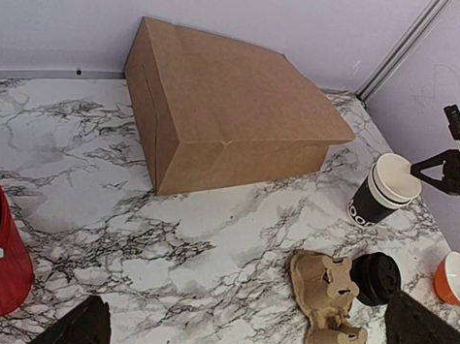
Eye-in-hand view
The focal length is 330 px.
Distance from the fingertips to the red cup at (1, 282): 0.238 m.
